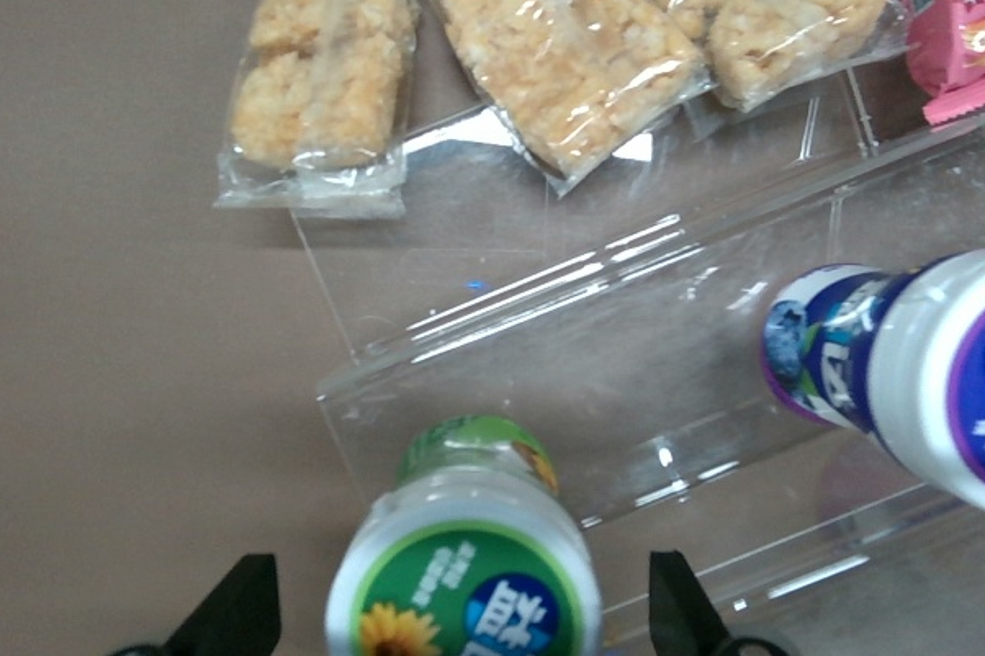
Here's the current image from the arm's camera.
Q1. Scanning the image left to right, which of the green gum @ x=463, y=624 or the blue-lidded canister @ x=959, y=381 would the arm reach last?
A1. the blue-lidded canister

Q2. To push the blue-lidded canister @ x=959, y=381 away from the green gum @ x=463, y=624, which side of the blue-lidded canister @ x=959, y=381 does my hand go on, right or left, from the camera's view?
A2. left

